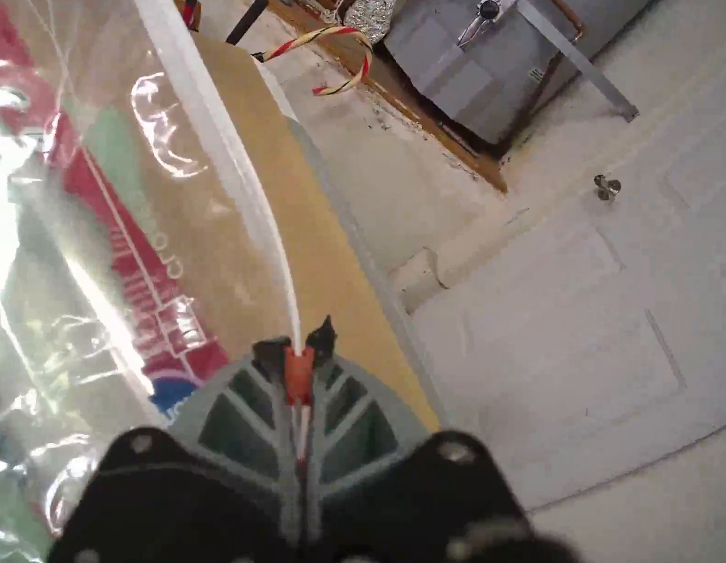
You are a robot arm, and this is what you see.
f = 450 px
the spot at pixel <412, 20>-the spot at pixel <430, 506> closer to camera ... spot at pixel <430, 506>
the spot at pixel <635, 176> distance from viewpoint (m) ... 1.29
the spot at pixel <325, 302> vs the spot at pixel <387, 57> farther ... spot at pixel <387, 57>
distance between the spot at pixel <387, 57> and the spot at pixel <430, 506> (m) ... 1.77
camera range to the spot at pixel <617, 228> (m) ... 1.27
